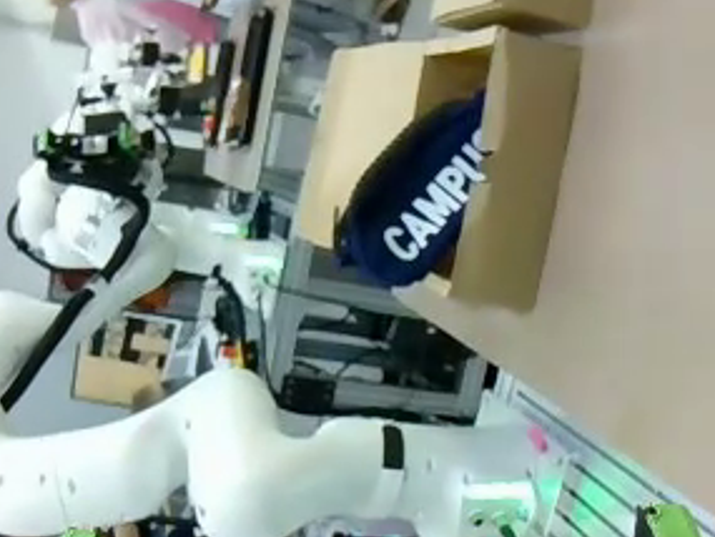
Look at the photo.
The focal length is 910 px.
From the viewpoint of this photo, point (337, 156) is 1.07 m away.
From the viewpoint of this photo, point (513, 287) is 0.81 m away.
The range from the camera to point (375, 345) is 2.66 m.
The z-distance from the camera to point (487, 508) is 0.99 m.
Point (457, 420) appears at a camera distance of 2.62 m.
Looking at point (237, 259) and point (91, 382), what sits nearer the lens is point (237, 259).
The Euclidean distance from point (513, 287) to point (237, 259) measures 1.71 m.
